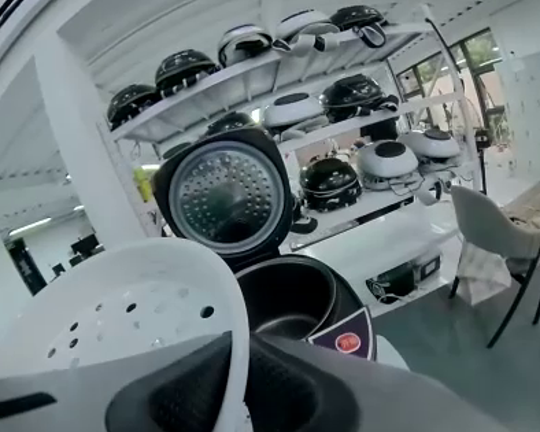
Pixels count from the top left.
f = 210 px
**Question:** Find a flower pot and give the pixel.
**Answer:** Not found

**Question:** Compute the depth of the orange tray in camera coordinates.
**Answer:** Not in view

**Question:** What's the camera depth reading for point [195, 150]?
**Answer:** 370 millimetres

